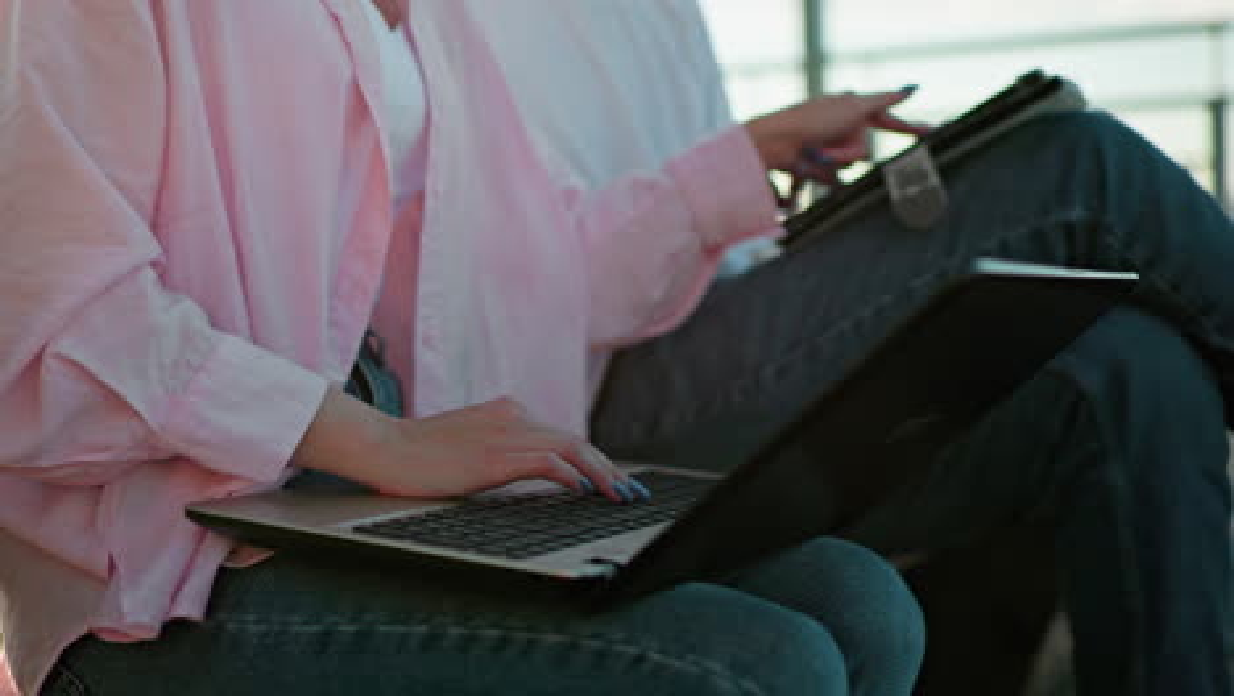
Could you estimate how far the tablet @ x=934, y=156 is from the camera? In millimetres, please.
1322 millimetres.
